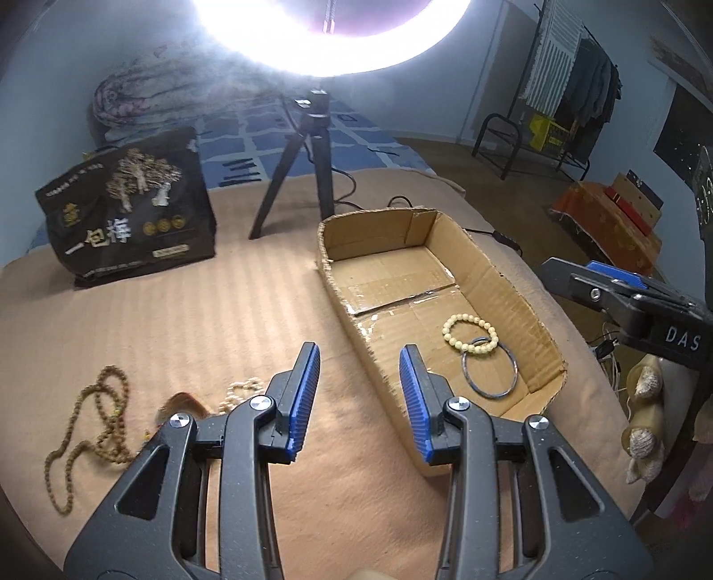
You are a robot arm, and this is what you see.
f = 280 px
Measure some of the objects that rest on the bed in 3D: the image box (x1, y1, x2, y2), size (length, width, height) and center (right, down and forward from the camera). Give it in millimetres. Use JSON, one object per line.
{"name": "white pearl bracelet", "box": [442, 314, 499, 354], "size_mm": [64, 49, 18], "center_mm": [123, 51, 282]}

